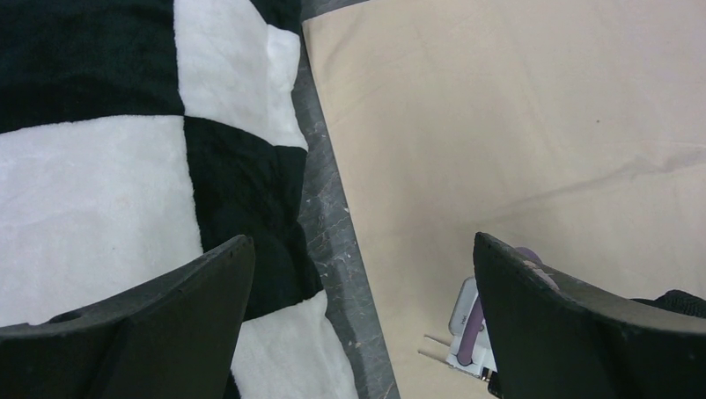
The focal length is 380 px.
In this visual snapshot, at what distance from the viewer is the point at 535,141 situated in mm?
418

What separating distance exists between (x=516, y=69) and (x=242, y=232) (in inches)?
14.27

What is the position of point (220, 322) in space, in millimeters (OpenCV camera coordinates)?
(-40, 37, 115)

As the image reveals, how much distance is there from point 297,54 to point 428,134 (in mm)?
170

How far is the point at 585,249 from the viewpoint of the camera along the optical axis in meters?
0.39

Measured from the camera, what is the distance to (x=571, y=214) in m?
0.40

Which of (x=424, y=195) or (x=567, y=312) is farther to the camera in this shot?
(x=424, y=195)

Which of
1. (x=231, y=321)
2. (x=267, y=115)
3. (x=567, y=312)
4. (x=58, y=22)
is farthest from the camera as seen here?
(x=267, y=115)

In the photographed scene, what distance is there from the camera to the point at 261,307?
0.27m

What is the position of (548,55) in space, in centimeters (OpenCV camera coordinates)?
(23.3, -17.1, 44.0)

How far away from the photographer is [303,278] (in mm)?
339

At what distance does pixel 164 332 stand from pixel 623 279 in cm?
43.8

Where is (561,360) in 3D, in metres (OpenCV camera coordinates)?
(0.045, 0.035, 0.080)

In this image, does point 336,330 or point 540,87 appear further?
point 540,87

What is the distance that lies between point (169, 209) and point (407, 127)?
10.75 inches

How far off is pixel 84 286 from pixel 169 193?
0.230 feet

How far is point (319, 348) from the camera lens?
1.068 ft

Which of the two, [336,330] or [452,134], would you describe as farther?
[452,134]

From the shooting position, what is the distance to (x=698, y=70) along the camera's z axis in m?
0.42

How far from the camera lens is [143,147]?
0.25m

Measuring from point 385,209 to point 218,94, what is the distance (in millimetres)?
204

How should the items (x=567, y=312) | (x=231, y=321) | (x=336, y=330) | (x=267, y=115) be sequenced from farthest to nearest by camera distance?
(x=336, y=330)
(x=267, y=115)
(x=231, y=321)
(x=567, y=312)

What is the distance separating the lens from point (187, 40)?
29.9 centimetres
